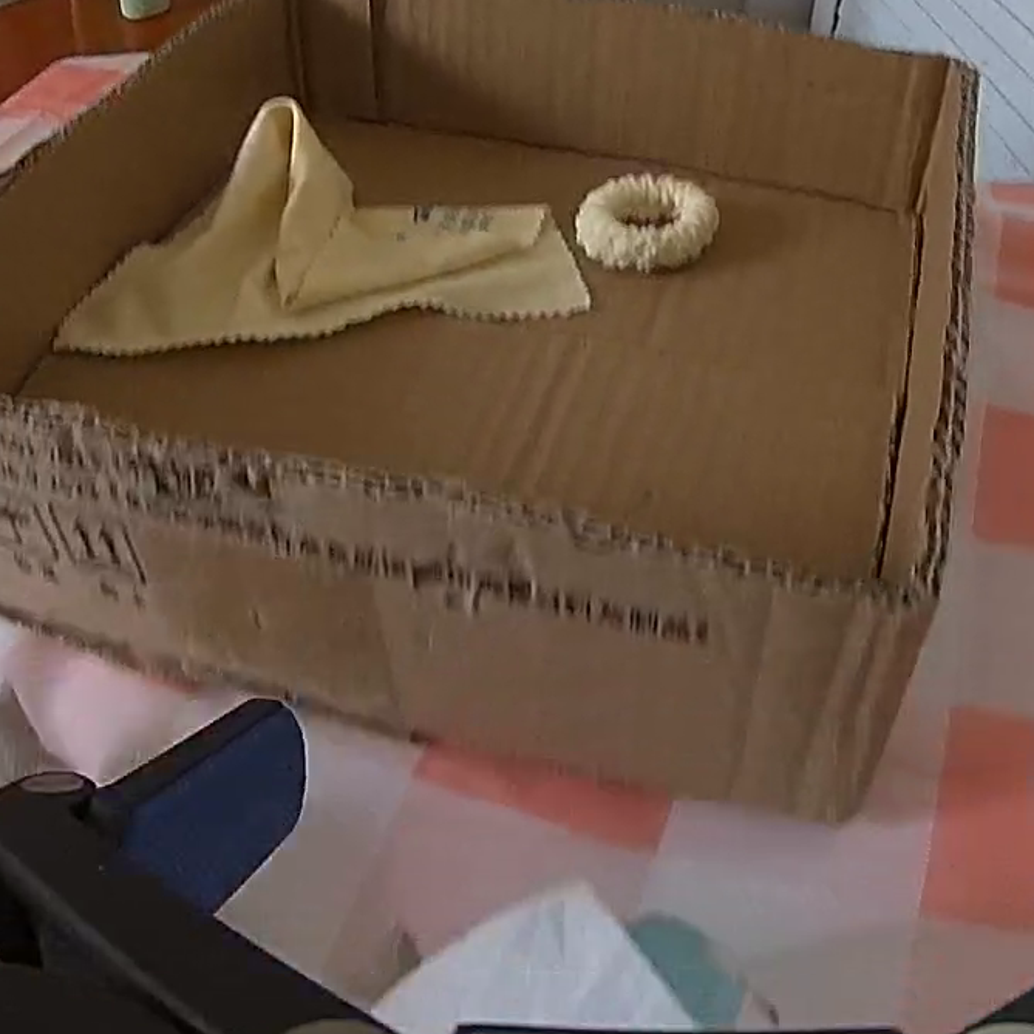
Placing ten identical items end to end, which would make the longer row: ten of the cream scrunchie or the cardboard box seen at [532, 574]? the cardboard box
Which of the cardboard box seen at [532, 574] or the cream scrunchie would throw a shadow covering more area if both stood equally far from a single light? the cardboard box
